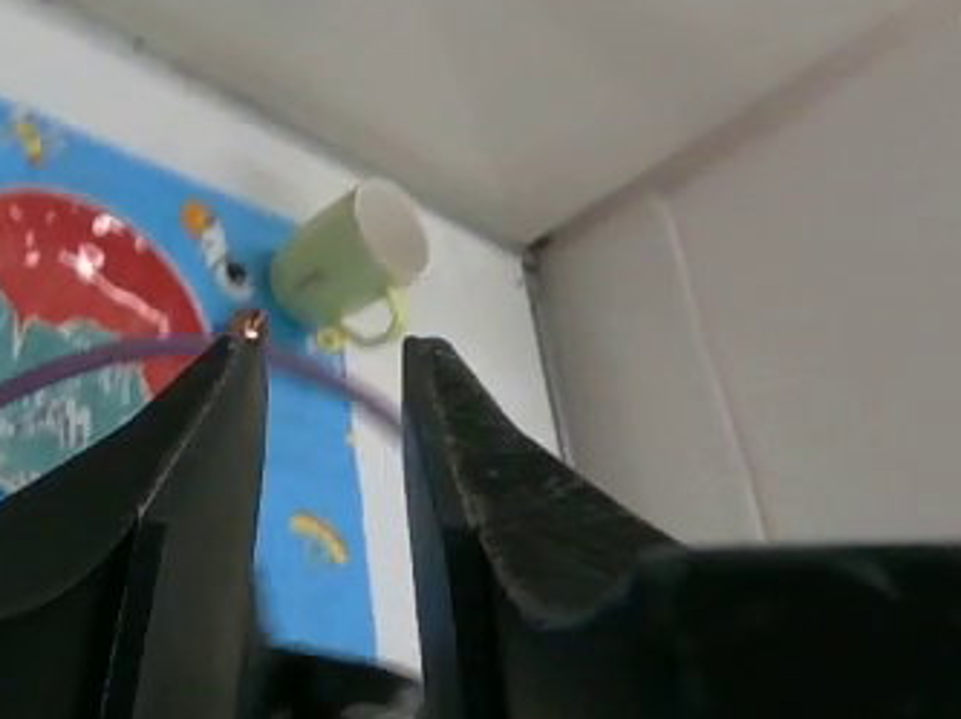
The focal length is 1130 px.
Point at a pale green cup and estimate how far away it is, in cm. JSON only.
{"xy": [353, 258], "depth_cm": 81.5}
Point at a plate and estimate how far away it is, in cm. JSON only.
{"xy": [33, 275], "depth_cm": 70.1}
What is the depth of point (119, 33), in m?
0.888
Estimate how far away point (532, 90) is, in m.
1.033
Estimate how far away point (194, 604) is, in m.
0.100
